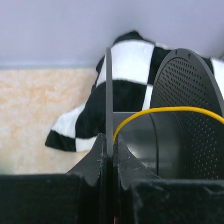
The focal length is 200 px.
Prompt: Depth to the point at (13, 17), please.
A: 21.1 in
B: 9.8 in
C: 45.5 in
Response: A

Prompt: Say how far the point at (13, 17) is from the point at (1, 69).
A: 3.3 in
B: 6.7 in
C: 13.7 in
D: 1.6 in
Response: B

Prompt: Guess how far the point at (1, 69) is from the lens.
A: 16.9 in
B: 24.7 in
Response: B

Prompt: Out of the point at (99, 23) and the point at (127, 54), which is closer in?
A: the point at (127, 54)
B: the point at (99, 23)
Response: A

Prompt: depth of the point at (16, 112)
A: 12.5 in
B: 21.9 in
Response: B

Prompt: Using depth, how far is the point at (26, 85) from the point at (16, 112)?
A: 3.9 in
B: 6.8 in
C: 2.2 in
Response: A

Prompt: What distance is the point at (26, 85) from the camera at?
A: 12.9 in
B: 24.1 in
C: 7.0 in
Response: B

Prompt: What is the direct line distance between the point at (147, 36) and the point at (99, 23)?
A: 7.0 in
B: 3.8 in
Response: A

